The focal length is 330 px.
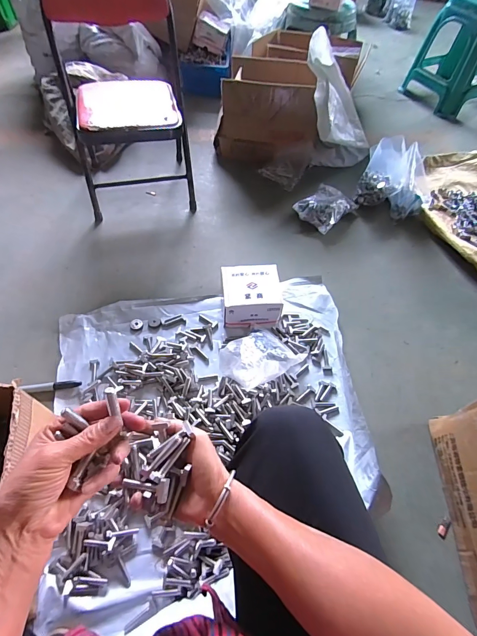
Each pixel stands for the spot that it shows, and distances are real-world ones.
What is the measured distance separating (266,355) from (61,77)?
3.093 feet

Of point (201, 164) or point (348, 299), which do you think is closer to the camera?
point (348, 299)

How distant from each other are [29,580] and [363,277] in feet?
3.090

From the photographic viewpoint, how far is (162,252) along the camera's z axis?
1.008 m

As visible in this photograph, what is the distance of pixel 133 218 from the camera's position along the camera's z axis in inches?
43.30

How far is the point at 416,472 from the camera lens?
68.3 cm

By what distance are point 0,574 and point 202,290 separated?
0.737m

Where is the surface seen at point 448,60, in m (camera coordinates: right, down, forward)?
(1.047, -1.282, 1.652)

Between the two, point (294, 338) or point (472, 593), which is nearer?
point (472, 593)

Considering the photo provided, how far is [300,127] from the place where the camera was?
1.187 meters

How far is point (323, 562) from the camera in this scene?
28.8 centimetres

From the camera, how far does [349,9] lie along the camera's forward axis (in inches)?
55.42

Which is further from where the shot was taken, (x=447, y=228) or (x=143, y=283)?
(x=447, y=228)

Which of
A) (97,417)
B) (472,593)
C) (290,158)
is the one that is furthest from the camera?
(290,158)

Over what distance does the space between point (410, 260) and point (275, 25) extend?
4.230 feet

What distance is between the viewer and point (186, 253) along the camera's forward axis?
3.312 ft

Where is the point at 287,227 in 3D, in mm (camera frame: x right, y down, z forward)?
(160, -298, 1094)

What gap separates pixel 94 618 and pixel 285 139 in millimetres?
1359

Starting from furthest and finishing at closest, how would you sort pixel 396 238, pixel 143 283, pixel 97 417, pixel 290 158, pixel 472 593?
pixel 290 158 → pixel 396 238 → pixel 143 283 → pixel 472 593 → pixel 97 417

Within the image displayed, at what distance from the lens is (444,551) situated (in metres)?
0.605

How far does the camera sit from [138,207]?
1132 mm

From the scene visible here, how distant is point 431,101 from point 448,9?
1.089 ft

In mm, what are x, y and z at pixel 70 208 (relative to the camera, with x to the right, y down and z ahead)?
(-565, -367, 1114)
